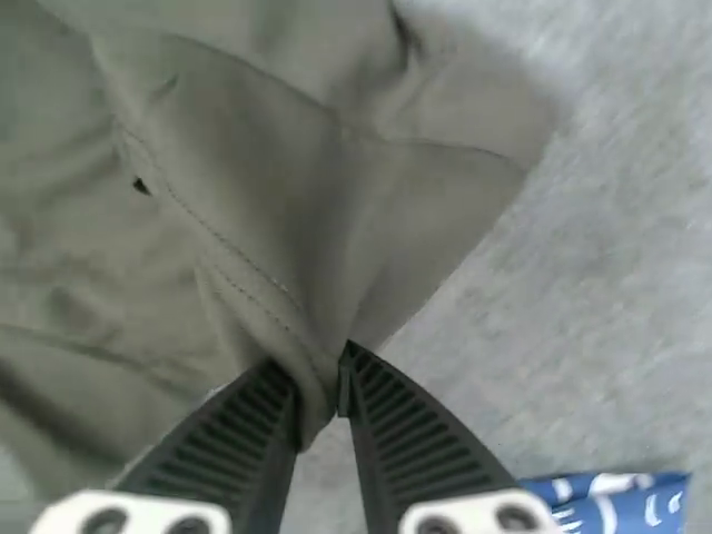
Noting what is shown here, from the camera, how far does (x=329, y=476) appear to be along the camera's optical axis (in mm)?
263

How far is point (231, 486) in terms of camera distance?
83mm

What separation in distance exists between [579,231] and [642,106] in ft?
0.202

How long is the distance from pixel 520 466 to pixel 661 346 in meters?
0.099

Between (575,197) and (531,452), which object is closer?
(575,197)

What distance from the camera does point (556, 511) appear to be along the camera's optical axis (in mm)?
265

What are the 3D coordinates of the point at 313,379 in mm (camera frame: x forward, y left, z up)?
(121, 13, -27)

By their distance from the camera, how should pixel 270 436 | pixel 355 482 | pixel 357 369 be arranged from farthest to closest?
pixel 355 482 → pixel 357 369 → pixel 270 436

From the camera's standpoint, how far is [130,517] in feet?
0.228

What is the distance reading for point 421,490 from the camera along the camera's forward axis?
8.4 centimetres

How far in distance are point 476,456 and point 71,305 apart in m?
0.179

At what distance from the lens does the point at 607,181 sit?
23.5cm

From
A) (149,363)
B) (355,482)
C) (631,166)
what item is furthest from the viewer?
(355,482)

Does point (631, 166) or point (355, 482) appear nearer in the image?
point (631, 166)

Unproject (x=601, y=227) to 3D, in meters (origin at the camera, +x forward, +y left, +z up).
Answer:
(0.242, -0.113, 0.019)

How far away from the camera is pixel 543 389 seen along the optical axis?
0.264m

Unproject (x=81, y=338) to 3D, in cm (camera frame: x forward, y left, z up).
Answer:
(20.5, 11.6, -2.9)

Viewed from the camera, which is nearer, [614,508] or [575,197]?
[575,197]

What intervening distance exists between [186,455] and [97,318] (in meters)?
0.141

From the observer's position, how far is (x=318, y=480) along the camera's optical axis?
0.262 meters

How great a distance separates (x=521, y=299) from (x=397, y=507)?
183mm

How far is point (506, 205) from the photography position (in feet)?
0.688

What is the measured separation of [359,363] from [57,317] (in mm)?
144
